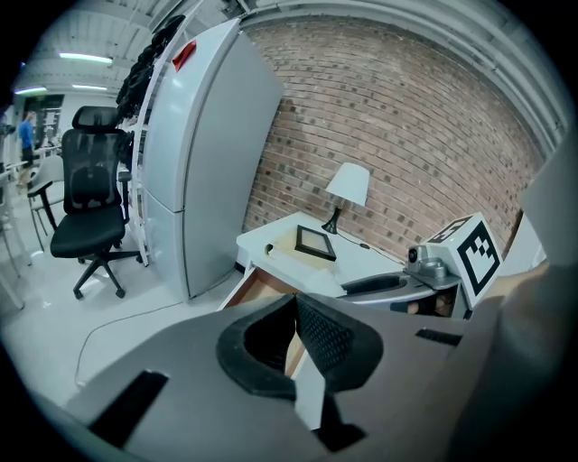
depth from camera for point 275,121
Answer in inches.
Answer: 32.0 in
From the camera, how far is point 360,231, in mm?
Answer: 820 mm
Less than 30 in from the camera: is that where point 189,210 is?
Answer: Yes
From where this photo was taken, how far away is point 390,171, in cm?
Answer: 67.0 cm
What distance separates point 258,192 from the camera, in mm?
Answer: 999 mm
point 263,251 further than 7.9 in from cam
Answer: Yes
